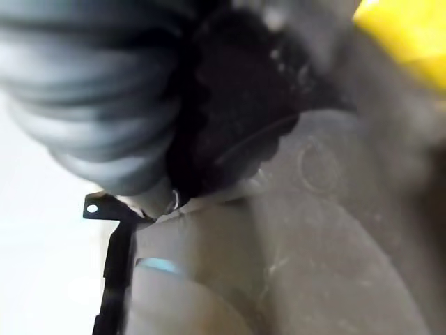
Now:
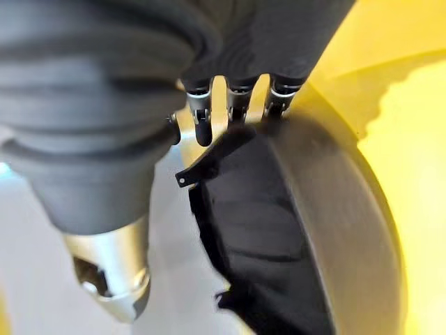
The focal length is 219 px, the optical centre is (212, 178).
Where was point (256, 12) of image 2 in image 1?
moved
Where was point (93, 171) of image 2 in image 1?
moved
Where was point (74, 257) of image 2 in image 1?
on the gripper
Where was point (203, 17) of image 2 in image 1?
moved
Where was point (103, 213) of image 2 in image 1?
moved
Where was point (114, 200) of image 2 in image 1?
moved
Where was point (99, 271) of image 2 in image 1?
moved
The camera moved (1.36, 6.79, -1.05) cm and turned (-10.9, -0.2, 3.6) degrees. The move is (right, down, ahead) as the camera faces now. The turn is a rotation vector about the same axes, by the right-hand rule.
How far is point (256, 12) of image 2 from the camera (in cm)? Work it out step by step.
In image 1: it moved, so can't triangulate
Depth by eye ~ 6.1 cm
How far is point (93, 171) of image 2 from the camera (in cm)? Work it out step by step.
In image 1: it moved, so can't triangulate
Depth by eye ~ 5.5 cm
